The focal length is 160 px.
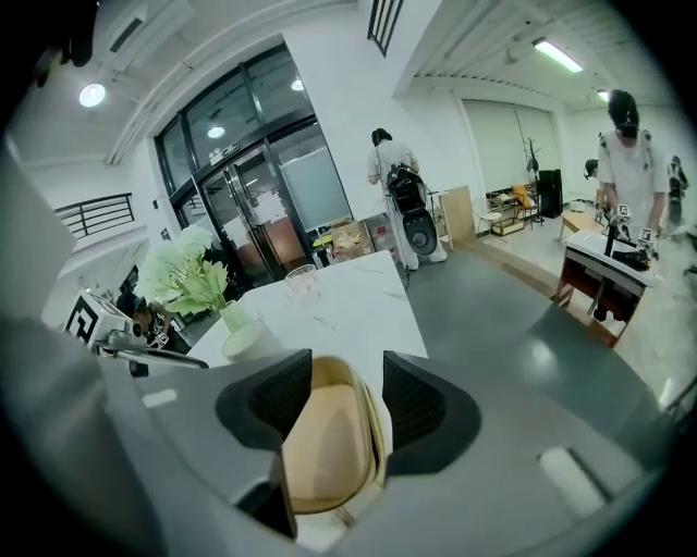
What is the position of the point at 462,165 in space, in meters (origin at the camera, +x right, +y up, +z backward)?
(1.885, 1.737, -2.137)

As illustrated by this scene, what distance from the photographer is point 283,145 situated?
7.579 feet

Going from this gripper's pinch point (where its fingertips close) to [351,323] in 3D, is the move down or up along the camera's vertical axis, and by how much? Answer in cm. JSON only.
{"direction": "down", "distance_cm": 5.1}

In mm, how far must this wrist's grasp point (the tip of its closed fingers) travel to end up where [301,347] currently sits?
227

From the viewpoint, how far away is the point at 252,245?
2.901 meters

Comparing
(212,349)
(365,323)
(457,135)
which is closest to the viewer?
(365,323)

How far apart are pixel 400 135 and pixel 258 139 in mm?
2306

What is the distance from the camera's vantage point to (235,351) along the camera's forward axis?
0.191 metres

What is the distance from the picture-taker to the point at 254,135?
211.5cm

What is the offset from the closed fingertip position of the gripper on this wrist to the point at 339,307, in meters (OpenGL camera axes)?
(-0.014, -0.032, -0.271)

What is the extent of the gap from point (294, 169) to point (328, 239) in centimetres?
141.4

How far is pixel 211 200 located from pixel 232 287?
1801 mm

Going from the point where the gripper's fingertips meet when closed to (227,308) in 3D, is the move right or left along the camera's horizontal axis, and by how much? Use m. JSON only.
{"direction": "left", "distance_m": 0.224}

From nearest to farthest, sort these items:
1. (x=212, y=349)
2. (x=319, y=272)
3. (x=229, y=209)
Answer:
(x=212, y=349), (x=319, y=272), (x=229, y=209)

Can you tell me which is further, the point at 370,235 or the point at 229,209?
the point at 229,209

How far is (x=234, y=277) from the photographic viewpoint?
2970 mm

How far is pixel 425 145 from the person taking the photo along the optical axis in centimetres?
204.3

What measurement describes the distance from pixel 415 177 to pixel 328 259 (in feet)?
4.257

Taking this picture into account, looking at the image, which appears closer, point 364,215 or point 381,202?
point 364,215

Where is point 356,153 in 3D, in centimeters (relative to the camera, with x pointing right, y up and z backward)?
(12.5, 174.9, -216.9)

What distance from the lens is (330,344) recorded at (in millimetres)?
282

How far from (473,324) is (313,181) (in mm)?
2895

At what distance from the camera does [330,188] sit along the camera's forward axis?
8.574 ft

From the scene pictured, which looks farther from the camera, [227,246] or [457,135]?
[227,246]

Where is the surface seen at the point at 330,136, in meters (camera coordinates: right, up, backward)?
(-0.268, 2.024, -2.078)

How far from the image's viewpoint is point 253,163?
2.377 m

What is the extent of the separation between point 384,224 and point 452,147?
180.9 centimetres
